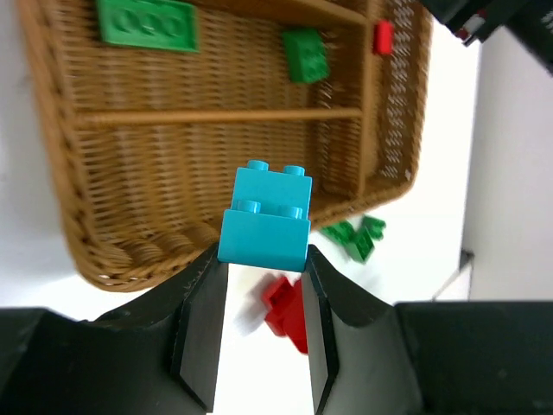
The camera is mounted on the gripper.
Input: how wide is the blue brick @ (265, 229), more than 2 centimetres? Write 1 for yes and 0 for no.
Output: 1
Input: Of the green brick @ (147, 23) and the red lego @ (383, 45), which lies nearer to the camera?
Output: green brick
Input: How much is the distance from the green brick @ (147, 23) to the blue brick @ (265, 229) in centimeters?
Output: 18.3
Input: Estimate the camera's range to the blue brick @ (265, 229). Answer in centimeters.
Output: 12.4
